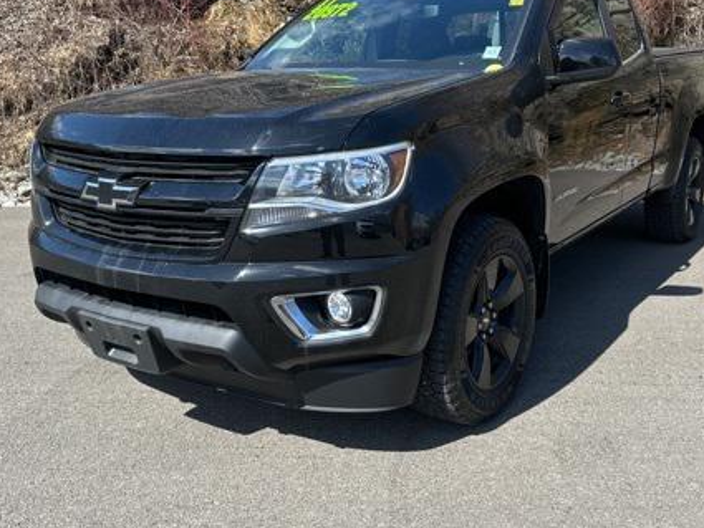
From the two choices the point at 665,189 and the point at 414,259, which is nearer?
the point at 414,259

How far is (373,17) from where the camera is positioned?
4.01 meters

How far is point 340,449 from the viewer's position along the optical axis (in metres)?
3.03

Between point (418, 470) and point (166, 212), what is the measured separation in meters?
1.30

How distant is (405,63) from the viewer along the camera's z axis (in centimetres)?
351

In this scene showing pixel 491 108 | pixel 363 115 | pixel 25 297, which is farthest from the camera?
pixel 25 297

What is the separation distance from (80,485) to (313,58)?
2282 mm

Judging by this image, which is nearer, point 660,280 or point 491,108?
point 491,108

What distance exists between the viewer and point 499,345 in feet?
10.3

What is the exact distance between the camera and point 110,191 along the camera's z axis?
2.75m

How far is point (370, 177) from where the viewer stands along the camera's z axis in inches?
98.0

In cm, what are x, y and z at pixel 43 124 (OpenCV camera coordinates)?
(-125, -57, 318)

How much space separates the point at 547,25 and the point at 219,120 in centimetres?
181

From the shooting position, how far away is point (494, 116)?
9.77 ft

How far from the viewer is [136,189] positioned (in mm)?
2674

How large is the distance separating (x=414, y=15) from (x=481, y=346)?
5.94 feet

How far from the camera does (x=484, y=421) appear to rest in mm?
3168

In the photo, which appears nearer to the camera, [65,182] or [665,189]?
[65,182]

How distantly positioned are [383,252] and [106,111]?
4.07ft

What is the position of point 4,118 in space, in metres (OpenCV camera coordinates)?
(-3.99, -1.68, 9.04)

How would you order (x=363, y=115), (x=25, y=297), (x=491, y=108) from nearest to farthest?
(x=363, y=115), (x=491, y=108), (x=25, y=297)

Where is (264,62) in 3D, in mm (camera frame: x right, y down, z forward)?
(-468, -1082, 4120)

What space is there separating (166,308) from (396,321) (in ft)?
2.62
